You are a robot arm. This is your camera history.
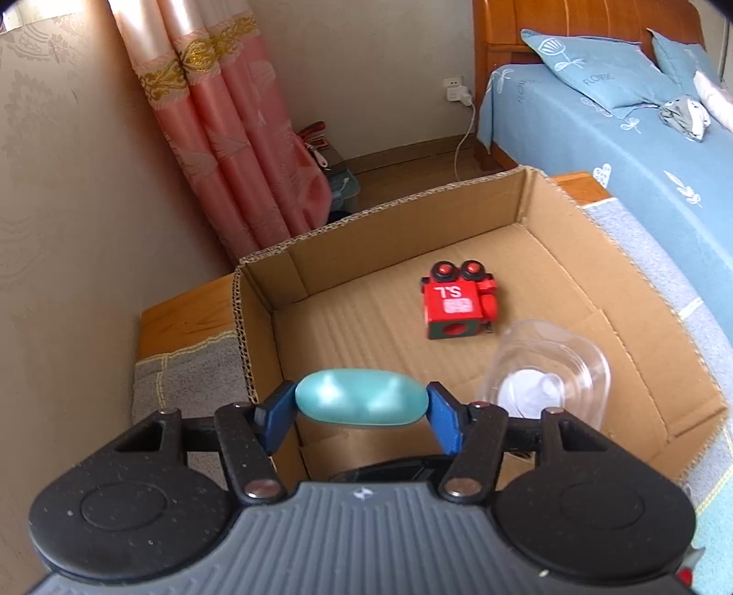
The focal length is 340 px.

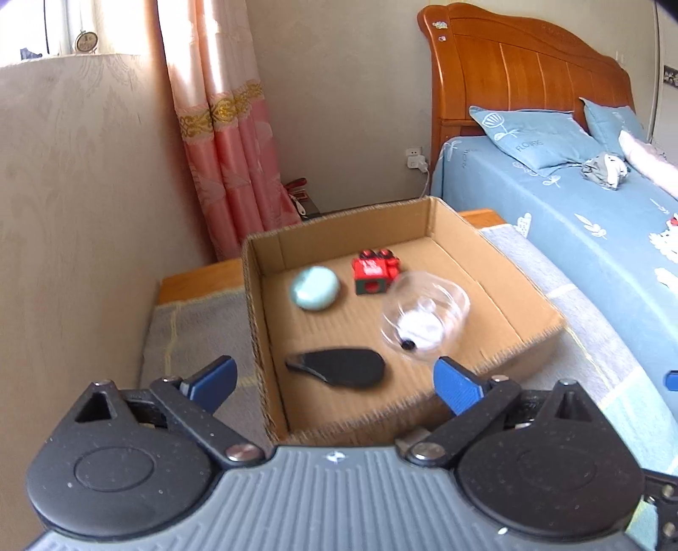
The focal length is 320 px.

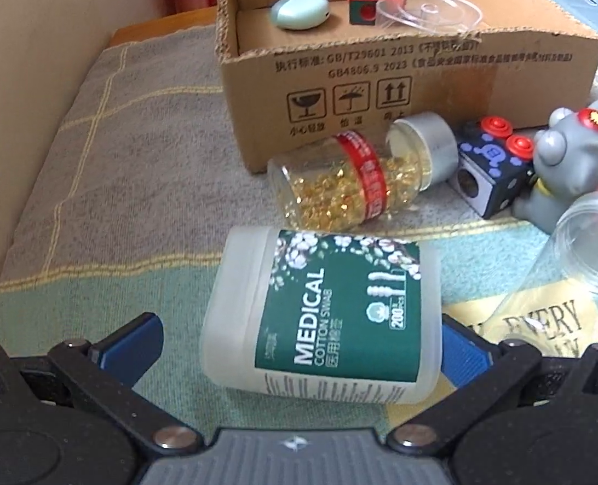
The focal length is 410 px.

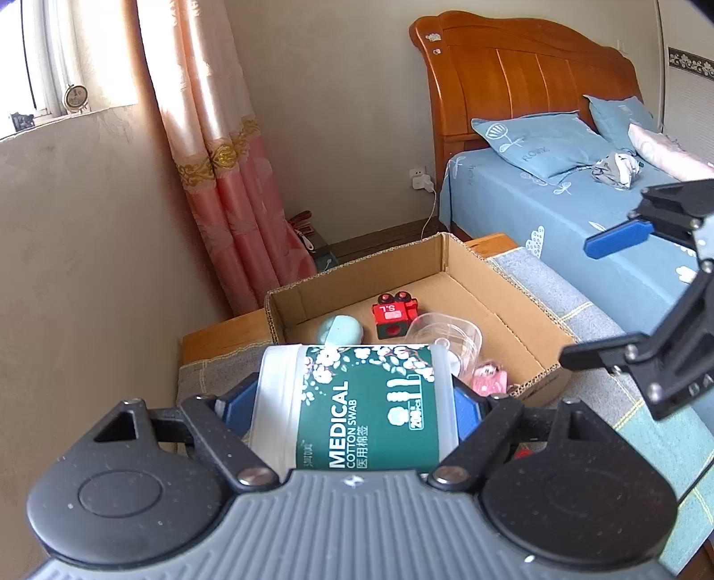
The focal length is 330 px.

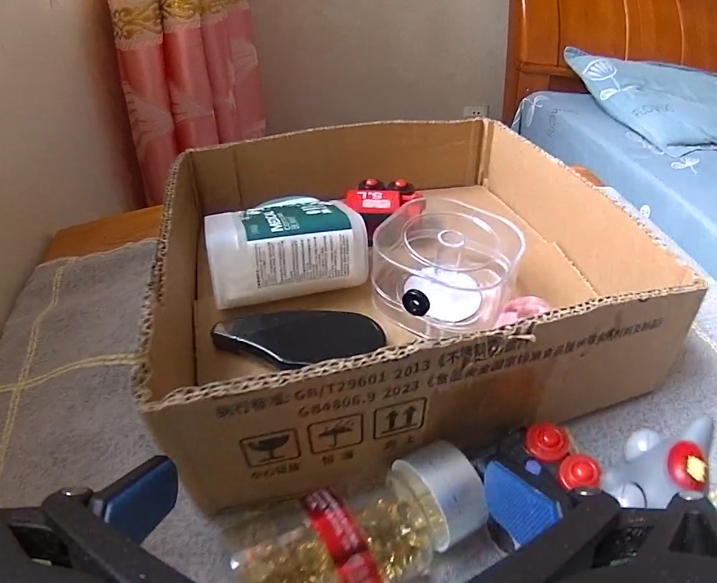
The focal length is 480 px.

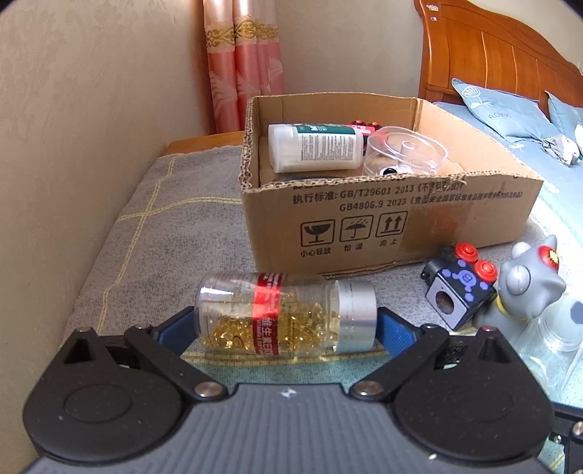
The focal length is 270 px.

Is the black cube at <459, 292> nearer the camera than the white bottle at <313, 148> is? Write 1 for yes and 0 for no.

1

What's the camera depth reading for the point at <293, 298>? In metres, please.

0.127

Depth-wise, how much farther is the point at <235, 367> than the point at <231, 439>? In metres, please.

0.104

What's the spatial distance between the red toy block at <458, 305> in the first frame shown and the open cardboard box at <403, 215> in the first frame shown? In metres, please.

0.078

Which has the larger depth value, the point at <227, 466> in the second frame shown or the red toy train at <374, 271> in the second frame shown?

red toy train at <374, 271> in the second frame shown

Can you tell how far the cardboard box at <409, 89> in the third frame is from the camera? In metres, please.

0.205

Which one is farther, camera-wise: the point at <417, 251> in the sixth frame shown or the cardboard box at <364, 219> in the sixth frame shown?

point at <417, 251> in the sixth frame shown

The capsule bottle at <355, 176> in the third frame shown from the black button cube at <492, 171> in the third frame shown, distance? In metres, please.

0.075

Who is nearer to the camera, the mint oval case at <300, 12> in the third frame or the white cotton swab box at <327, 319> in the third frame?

white cotton swab box

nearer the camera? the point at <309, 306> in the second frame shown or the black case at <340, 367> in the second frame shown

black case at <340, 367> in the second frame shown

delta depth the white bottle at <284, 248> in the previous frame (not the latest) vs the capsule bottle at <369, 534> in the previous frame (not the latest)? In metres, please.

0.097

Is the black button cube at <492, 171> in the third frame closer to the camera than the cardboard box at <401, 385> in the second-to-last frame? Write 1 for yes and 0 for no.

0

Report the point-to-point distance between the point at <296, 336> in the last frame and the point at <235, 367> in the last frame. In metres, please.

0.051

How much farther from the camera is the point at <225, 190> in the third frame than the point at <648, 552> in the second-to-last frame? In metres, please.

0.169

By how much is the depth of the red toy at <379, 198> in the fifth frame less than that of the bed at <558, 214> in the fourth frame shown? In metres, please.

0.462

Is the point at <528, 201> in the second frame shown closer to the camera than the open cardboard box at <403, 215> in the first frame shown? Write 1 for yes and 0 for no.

0

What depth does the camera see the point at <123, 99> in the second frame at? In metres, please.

0.334

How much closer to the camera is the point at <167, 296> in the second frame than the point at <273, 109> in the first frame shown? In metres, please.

0.312

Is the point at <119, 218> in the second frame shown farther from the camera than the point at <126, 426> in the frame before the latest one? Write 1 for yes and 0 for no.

1

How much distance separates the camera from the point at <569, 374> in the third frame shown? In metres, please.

0.074

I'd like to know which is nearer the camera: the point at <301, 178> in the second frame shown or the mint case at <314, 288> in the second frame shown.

mint case at <314, 288> in the second frame shown

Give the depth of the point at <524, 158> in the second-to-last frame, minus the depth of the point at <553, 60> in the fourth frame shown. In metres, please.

-0.770

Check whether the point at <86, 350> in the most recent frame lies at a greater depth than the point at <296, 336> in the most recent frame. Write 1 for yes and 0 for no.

0

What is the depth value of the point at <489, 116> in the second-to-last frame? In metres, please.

1.418

